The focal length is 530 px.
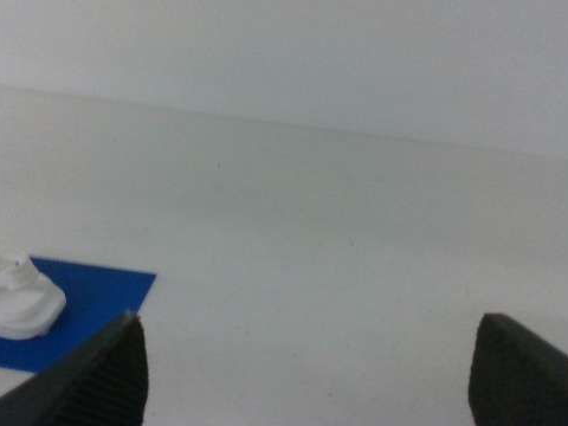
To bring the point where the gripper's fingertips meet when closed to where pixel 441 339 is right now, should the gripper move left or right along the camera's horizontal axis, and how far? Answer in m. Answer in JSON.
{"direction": "right", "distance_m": 0.103}

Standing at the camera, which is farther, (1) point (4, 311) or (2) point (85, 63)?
(2) point (85, 63)

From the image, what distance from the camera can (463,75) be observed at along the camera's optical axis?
55.8cm

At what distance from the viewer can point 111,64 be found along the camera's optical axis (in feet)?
2.032

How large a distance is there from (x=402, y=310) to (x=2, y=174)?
1.284 feet

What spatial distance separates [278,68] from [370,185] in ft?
0.557

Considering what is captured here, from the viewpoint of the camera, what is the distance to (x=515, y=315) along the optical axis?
0.392 meters

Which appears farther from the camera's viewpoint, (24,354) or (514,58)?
(514,58)

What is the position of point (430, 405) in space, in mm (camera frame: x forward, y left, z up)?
(325, -88, -116)

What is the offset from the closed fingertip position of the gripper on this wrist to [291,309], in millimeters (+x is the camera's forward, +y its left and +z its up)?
(263, -1, -36)

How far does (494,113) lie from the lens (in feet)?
1.884

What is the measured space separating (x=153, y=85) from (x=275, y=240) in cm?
29.0

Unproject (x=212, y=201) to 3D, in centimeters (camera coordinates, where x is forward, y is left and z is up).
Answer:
(48.8, 6.6, 1.0)

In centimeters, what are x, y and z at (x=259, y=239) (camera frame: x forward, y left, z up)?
(44.5, 2.0, -2.2)

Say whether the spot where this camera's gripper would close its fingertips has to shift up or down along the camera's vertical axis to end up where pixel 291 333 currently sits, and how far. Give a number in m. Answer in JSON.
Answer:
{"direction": "down", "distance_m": 0.049}

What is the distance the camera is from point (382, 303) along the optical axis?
1.291 feet

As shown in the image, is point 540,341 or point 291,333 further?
point 291,333

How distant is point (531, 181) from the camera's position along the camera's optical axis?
551 millimetres

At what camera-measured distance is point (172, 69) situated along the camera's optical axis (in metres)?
0.609

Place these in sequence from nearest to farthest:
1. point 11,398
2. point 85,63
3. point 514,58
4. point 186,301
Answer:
point 11,398, point 186,301, point 514,58, point 85,63

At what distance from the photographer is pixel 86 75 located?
24.93 inches

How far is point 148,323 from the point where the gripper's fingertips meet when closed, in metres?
0.266

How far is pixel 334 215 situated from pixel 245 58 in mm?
220

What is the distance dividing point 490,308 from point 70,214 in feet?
1.148

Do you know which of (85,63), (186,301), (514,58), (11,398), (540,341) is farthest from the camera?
(85,63)

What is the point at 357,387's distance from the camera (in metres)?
0.332

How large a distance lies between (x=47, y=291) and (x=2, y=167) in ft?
0.764
